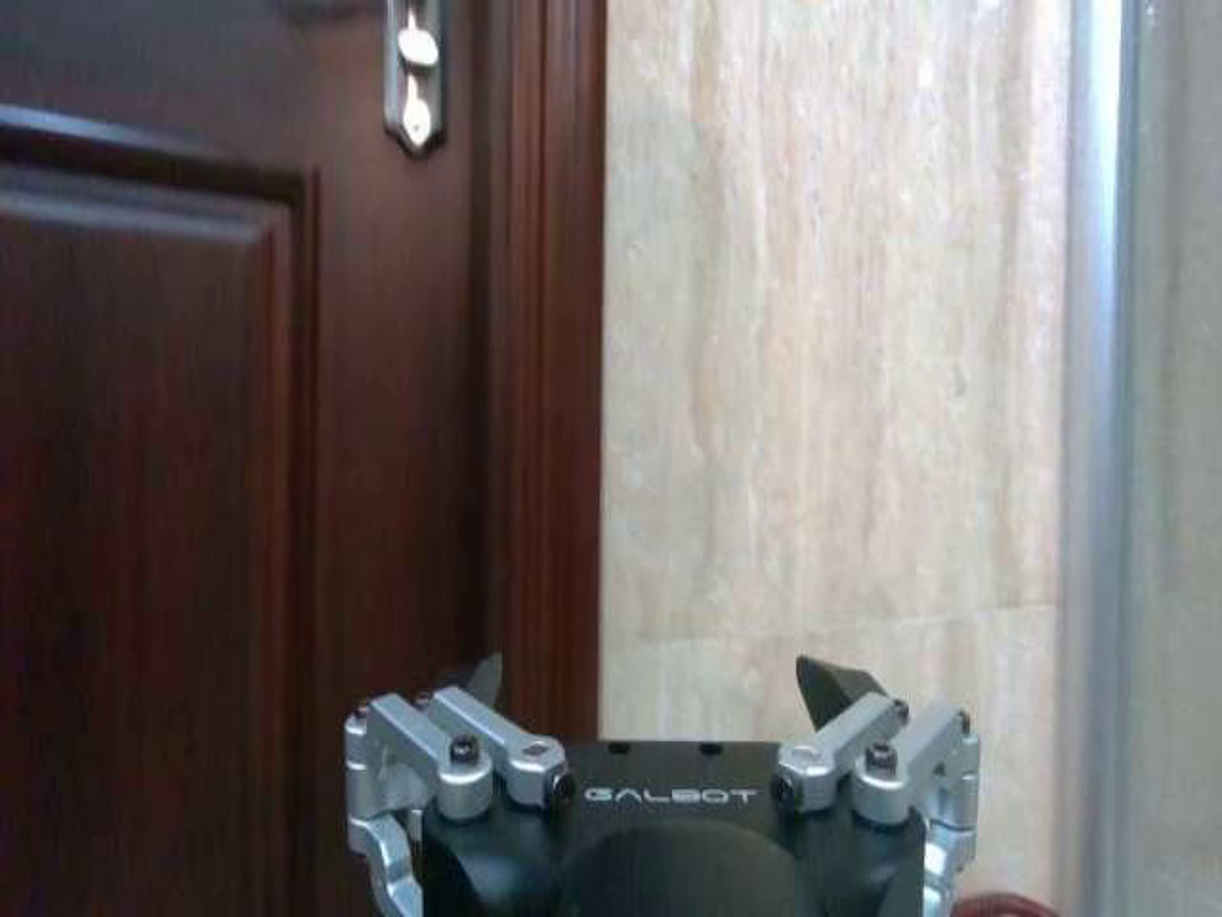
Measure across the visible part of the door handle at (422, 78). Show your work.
Physical span ≈ 4.7 cm
Edges: (384, 78), (445, 78)
Span in the image = 445 - 384 = 61 px
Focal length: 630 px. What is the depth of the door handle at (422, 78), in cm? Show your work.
Distance from the camera = focal length * physical span / span in the image = 630 * 4.7 / 61 = 48.5 cm
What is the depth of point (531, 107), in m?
0.432
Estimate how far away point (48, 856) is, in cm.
43.5
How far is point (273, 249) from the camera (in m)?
0.471
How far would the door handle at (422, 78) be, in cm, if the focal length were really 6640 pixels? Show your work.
Distance from the camera = focal length * physical span / span in the image = 6640 * 4.7 / 61 = 511.6 cm
